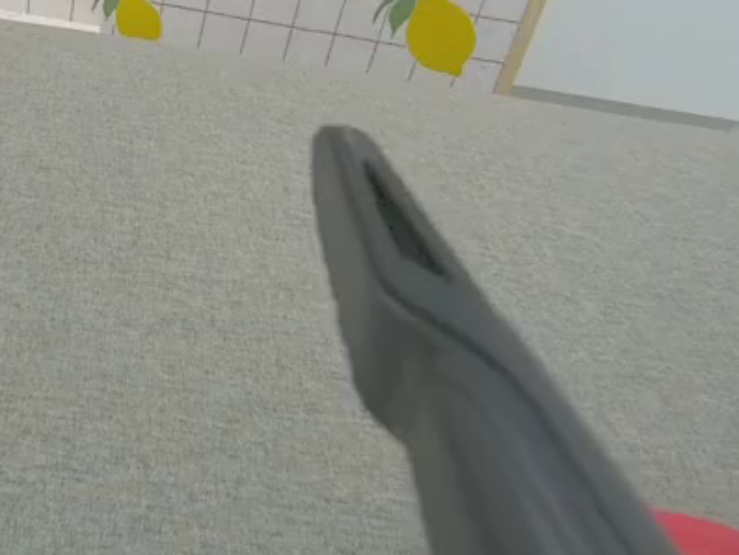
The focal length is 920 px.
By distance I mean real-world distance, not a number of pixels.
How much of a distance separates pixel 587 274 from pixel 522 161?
9.3 centimetres

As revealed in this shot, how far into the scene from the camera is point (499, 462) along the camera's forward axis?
74 millimetres

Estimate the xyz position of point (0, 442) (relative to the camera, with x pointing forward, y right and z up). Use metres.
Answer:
(0.241, -0.098, -0.046)

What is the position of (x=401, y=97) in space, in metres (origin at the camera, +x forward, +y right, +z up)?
(0.499, 0.018, 0.096)

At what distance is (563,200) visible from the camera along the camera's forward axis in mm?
440

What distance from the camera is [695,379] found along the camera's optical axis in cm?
36.1

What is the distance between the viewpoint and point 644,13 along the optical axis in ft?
4.23

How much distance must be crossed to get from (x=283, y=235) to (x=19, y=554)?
0.16 metres

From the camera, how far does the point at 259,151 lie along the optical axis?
1.298ft

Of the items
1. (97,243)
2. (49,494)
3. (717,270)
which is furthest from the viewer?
(717,270)

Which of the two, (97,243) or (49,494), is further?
(97,243)

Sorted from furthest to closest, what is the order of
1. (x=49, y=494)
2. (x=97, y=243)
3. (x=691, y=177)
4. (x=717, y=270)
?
(x=691, y=177) > (x=717, y=270) > (x=97, y=243) > (x=49, y=494)

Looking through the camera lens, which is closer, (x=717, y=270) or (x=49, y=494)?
(x=49, y=494)

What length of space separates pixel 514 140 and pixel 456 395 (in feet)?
1.38

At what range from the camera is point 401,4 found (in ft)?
3.35

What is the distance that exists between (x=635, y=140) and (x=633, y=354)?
21.4cm

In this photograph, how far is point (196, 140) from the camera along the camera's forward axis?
388mm

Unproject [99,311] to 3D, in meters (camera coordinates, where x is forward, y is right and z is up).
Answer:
(0.286, -0.084, -0.013)

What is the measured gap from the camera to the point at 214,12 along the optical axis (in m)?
0.98

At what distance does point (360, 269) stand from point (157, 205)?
26.0 cm

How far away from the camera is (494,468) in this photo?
0.07 meters
